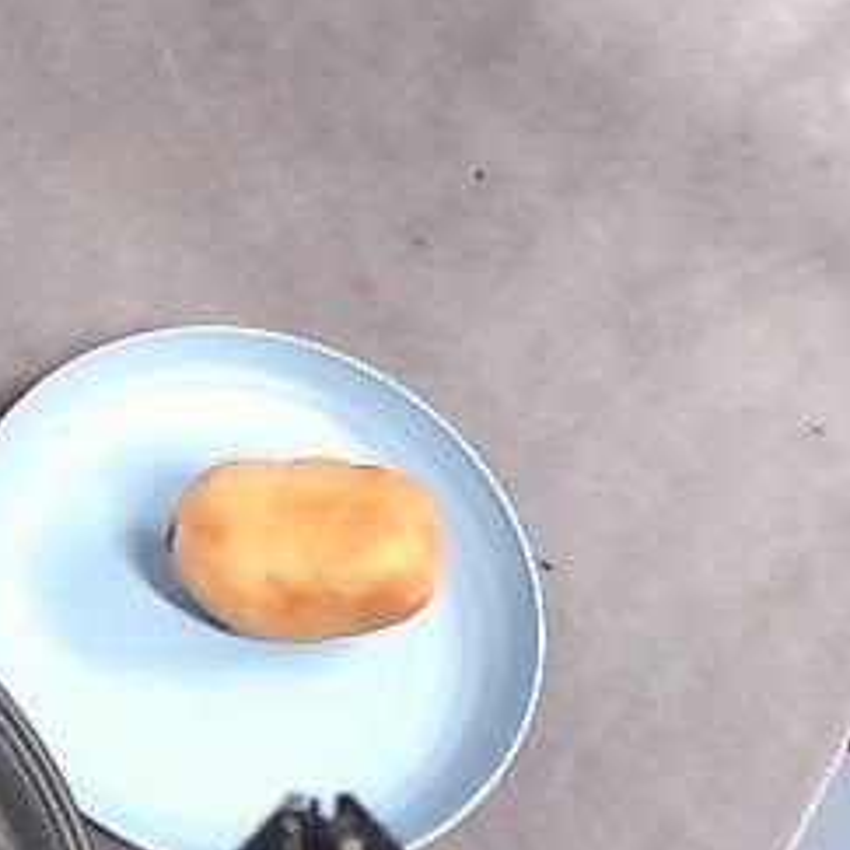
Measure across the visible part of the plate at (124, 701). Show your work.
Physical size ≈ 20.6 cm
Edge pixels: (82, 354), (429, 841)
Size in pixels = √((429 - 82)² + (841 - 354)²) = 598 px
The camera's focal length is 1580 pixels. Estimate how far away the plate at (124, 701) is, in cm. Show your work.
Distance from the camera = focal length × physical size / size in pixels = 1580 × 20.6 / 598 = 54.4 cm
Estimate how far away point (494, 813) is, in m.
0.534
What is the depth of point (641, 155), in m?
0.706
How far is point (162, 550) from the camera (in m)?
0.544
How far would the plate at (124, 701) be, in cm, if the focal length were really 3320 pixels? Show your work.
Distance from the camera = focal length × physical size / size in pixels = 3320 × 20.6 / 598 = 114.4 cm
